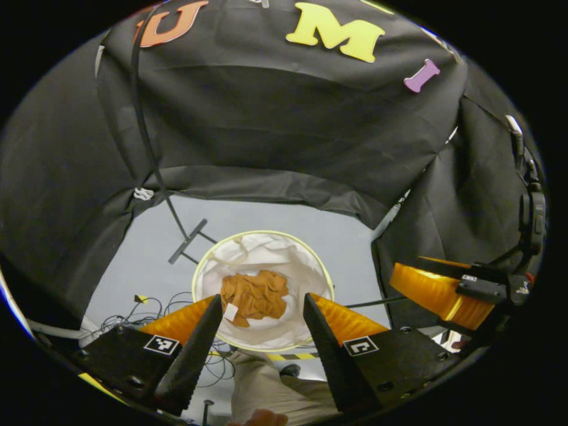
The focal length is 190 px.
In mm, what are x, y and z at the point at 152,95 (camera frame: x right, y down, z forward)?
(-519, -553, 485)

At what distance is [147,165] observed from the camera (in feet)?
2.62

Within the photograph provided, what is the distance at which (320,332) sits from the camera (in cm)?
10.0

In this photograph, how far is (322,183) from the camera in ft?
3.60

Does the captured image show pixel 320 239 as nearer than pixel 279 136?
No

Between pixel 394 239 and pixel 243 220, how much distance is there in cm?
92.1

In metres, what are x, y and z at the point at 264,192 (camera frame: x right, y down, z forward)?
(-0.113, -0.137, 1.124)

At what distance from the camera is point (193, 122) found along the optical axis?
2.181 feet

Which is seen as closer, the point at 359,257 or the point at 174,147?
the point at 174,147

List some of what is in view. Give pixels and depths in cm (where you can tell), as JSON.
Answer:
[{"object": "garment", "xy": [253, 294], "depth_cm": 67.3}, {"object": "hamper", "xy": [315, 269]}]

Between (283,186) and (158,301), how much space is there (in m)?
0.98

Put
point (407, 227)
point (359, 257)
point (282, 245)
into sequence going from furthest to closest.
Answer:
1. point (359, 257)
2. point (407, 227)
3. point (282, 245)

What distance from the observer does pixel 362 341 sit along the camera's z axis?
70 millimetres

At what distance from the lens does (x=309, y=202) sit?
3.960 feet

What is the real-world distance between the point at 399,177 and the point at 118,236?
1.69 m

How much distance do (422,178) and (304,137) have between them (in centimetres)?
73.9

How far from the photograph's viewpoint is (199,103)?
58.4 centimetres

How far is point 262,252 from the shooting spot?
2.017 feet
